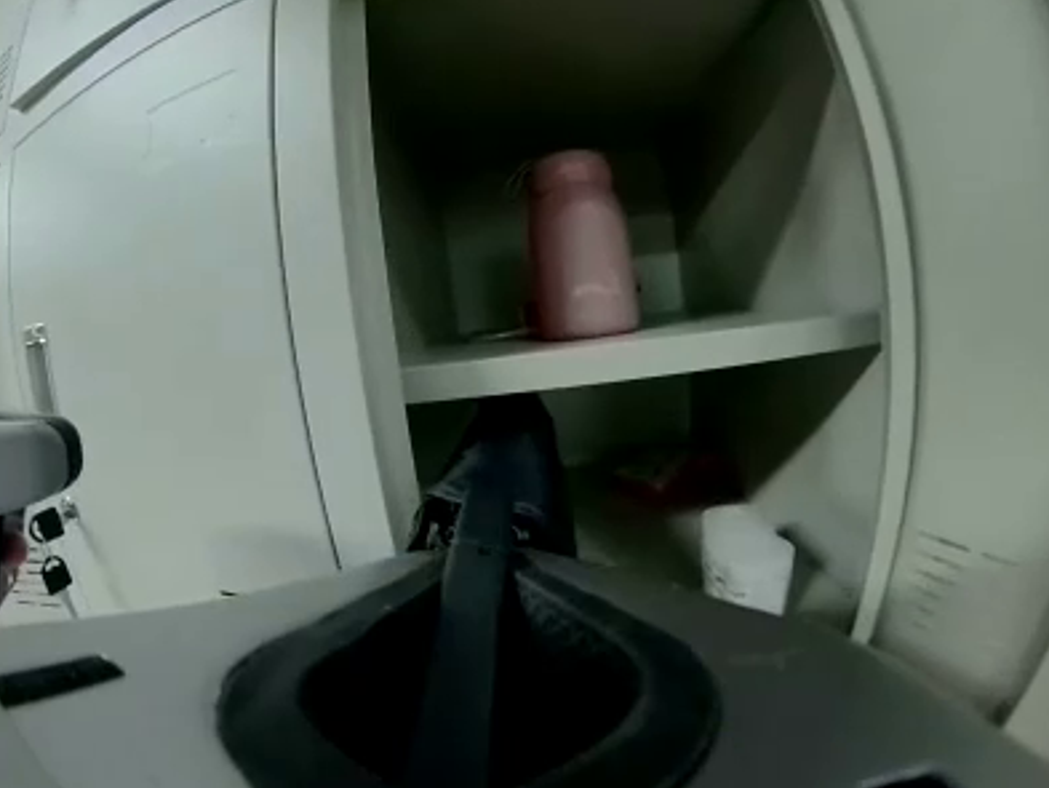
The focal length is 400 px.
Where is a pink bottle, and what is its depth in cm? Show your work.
Pixel: (577, 244)
Endpoints: (526, 247), (627, 243)
Size in pixels = sqrt((627 - 526)^2 + (247 - 243)^2) = 101 px
Physical size ≈ 7.2 cm
Distance = focal length * physical size / size in pixels = 400 * 7.2 / 101 = 28.5 cm
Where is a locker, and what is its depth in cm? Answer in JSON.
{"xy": [692, 73], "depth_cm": 31.3}
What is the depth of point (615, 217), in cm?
27.0
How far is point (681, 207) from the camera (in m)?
0.480
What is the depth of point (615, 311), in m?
0.268
